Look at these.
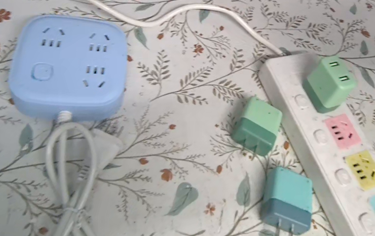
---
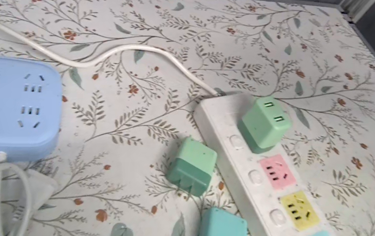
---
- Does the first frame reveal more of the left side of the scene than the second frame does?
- Yes.
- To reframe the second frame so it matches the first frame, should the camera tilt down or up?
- Down.
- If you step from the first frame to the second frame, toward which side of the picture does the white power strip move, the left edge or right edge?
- Left edge.
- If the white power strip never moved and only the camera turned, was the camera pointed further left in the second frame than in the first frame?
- No.
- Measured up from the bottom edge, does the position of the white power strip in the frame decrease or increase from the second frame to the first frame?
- Increase.
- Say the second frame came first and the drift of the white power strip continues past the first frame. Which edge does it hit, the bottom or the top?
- The top.
